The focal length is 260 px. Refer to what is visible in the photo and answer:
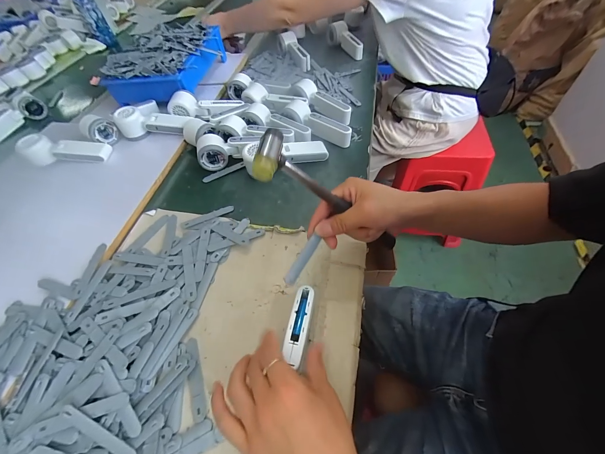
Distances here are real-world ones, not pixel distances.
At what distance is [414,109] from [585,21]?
107.8 centimetres

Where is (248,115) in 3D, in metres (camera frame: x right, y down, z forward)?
(-0.116, -0.238, 0.560)

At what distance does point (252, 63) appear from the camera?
2.592ft

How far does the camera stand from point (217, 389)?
10.69 inches

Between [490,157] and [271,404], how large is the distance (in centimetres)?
95.0

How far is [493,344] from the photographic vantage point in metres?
0.392

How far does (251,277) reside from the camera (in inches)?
15.73

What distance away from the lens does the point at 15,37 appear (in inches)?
39.88

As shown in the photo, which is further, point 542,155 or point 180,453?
point 542,155

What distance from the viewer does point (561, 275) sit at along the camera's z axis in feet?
3.239

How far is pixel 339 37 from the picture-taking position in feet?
2.491

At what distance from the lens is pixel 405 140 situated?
80.9cm

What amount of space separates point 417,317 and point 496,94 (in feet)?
2.141

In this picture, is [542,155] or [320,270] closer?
[320,270]

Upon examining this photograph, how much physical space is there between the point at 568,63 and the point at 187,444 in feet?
6.294

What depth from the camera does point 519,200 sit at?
351 mm

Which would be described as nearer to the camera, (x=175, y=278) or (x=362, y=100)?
(x=175, y=278)

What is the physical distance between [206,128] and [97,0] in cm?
93.2

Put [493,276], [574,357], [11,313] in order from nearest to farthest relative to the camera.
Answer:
[574,357] → [11,313] → [493,276]

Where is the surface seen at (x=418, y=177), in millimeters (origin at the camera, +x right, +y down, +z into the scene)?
(411, -176, 930)

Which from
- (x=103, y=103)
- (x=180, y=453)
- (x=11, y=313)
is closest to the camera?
(x=180, y=453)

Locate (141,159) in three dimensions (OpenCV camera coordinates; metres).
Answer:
(-0.374, -0.157, 0.608)

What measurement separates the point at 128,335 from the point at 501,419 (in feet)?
1.581
